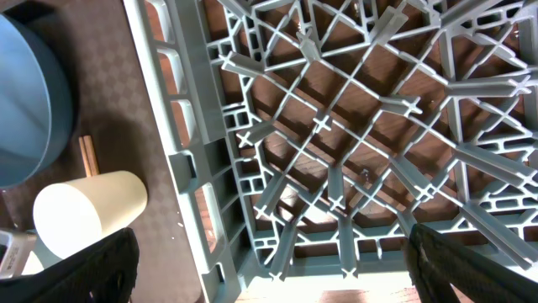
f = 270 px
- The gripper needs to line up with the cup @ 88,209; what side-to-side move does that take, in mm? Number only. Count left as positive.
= 158
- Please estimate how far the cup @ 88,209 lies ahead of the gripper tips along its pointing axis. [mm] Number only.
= 123
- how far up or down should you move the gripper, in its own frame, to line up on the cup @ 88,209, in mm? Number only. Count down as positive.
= 76
